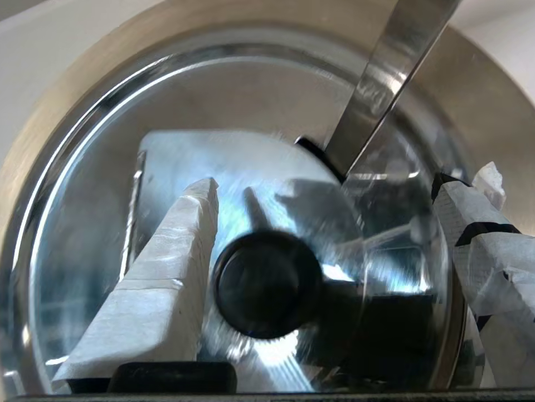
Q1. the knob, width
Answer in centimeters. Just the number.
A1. 3.1

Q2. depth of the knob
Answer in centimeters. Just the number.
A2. 9.8

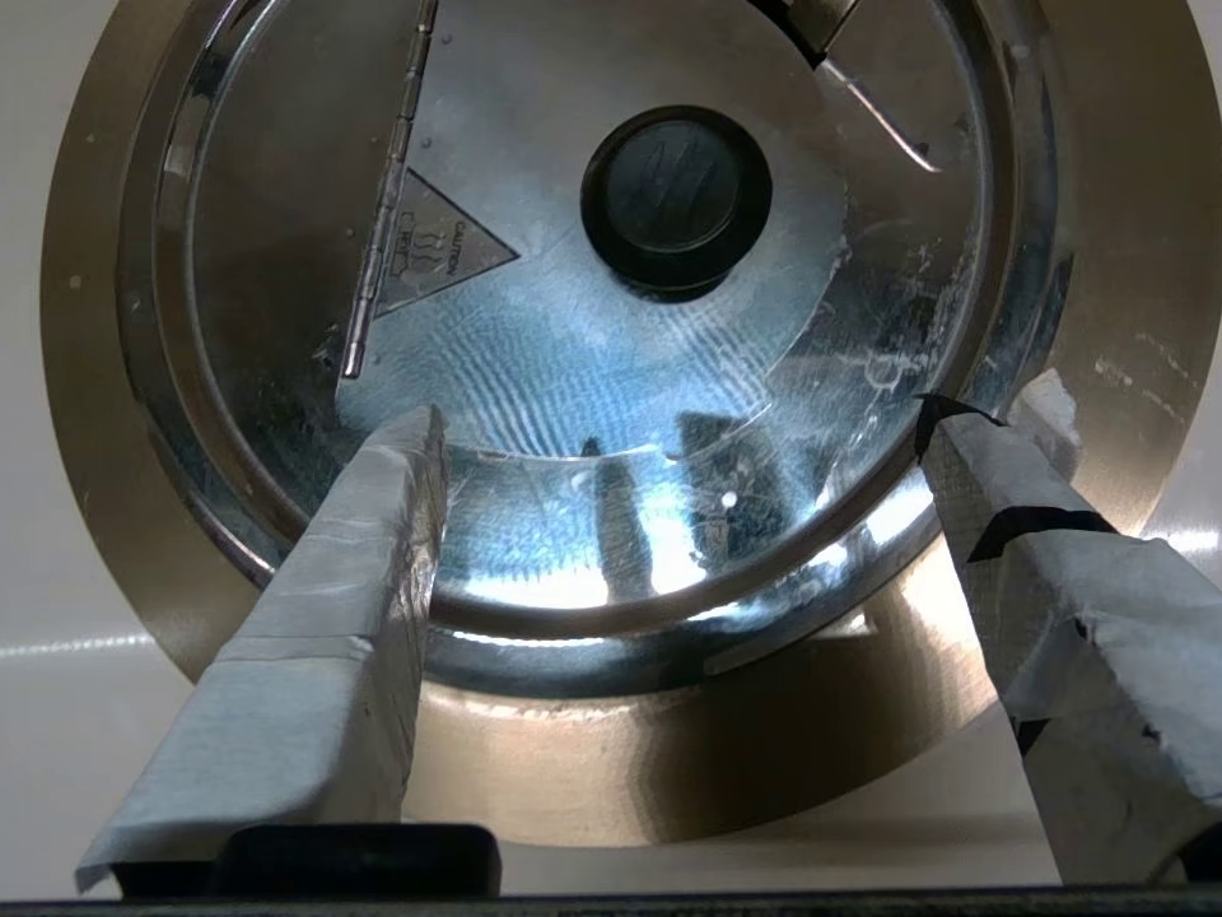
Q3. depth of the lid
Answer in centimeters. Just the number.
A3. 20.3

